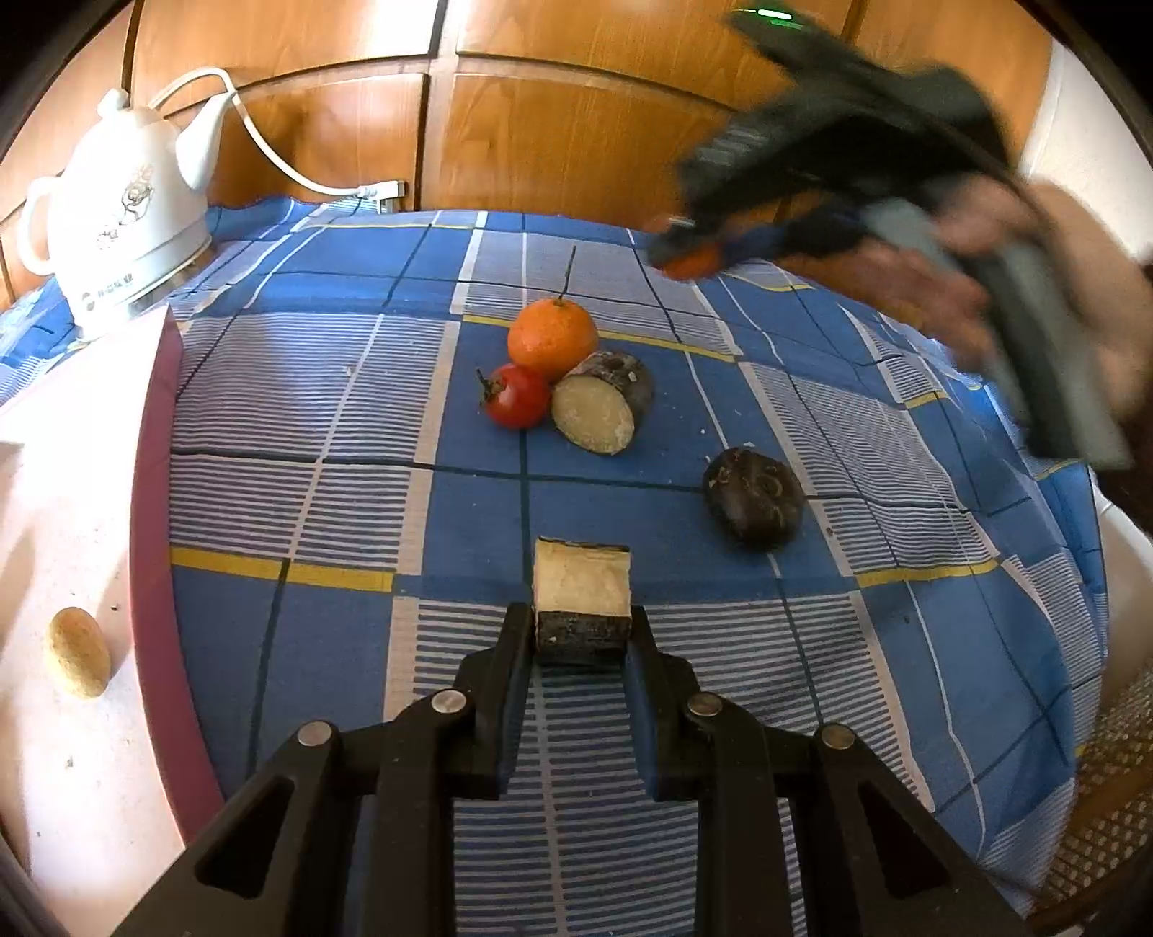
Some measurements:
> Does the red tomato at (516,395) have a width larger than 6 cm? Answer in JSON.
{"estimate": false}
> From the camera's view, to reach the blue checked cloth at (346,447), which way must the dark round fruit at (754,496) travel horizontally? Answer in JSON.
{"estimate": "left"}
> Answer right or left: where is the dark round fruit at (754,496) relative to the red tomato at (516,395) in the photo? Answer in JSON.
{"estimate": "right"}
